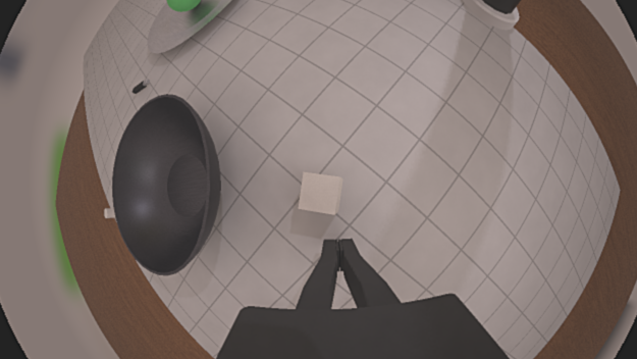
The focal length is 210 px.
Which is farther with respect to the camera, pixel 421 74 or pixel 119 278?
pixel 119 278

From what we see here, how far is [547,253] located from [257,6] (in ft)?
1.617

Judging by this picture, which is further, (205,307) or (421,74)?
(205,307)

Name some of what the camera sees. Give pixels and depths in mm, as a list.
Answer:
- cube (320, 193): 162 mm
- plug (141, 86): 247 mm
- bowl (165, 185): 226 mm
- plate (182, 21): 249 mm

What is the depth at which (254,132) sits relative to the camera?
20.8 centimetres

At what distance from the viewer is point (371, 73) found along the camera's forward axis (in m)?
0.188

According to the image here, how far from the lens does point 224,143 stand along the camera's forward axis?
0.704 feet

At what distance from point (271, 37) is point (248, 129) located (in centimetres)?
11.8

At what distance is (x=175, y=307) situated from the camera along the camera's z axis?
22.4cm

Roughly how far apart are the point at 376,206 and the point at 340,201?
32mm

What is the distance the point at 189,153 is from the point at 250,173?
0.089m

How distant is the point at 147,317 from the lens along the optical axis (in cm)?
126.1

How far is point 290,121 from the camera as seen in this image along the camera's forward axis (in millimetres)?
201

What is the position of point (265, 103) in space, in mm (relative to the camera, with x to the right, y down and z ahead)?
(-55, -78, 207)

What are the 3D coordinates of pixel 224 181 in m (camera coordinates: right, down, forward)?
(-0.099, 0.002, 0.212)

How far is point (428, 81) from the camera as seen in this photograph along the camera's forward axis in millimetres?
177

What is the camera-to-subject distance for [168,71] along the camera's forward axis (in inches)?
9.71

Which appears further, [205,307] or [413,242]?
[205,307]
